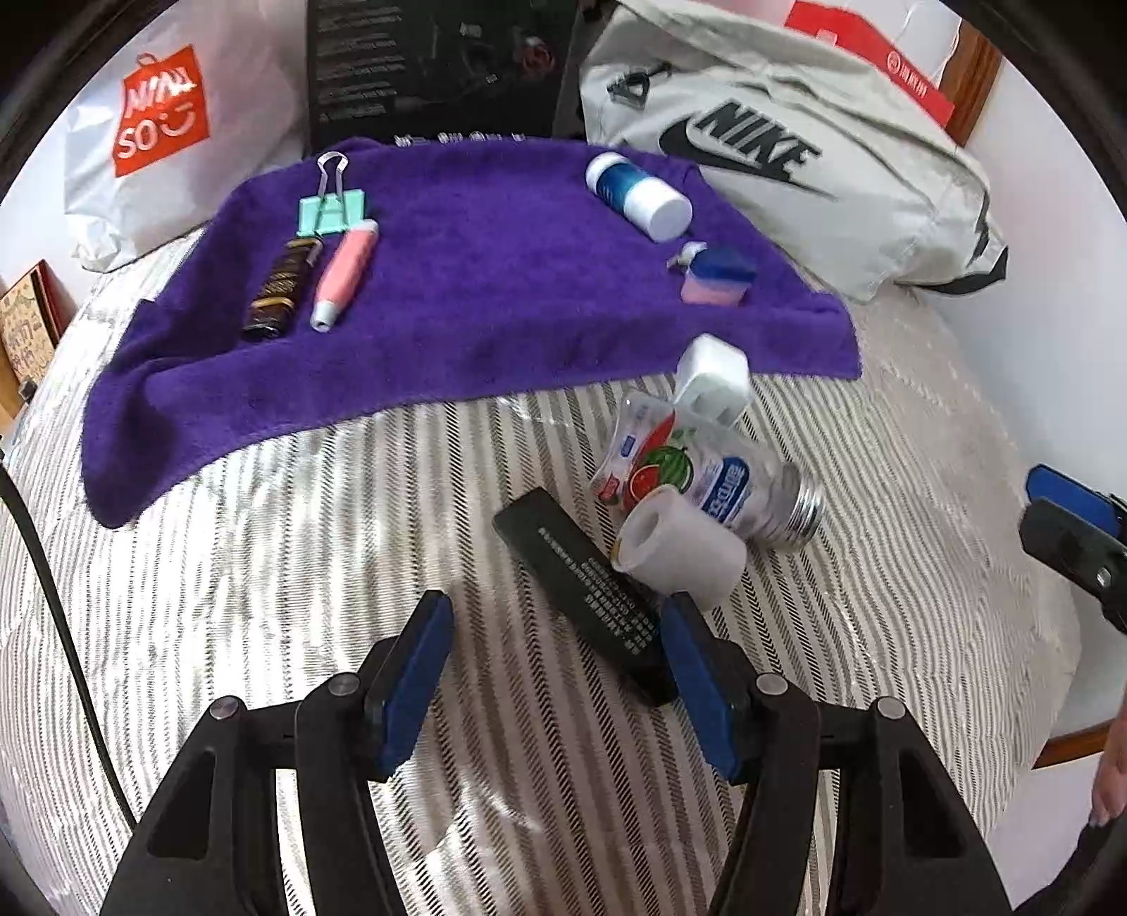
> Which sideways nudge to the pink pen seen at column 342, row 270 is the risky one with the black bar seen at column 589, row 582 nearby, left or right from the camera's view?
right
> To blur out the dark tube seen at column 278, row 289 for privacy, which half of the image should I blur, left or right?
left
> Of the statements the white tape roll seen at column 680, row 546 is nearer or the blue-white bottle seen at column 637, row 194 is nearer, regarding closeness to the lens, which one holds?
the white tape roll is nearer
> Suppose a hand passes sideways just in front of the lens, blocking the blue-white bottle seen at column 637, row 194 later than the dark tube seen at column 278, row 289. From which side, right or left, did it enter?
left
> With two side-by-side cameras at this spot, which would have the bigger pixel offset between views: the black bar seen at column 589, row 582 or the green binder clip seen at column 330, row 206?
the black bar
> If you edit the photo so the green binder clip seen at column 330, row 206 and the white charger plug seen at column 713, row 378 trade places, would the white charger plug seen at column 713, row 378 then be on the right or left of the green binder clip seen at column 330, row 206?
left
